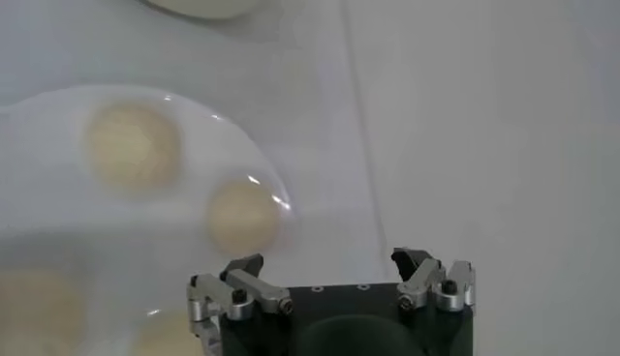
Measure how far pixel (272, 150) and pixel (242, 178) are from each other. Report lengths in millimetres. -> 72 mm.
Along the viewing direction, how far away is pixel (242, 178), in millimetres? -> 381 mm.
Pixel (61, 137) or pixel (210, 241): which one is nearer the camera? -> Pixel (61, 137).
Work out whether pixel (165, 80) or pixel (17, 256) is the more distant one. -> Pixel (165, 80).
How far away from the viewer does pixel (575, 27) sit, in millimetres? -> 329 mm.
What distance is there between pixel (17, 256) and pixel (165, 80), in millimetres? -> 214 mm.
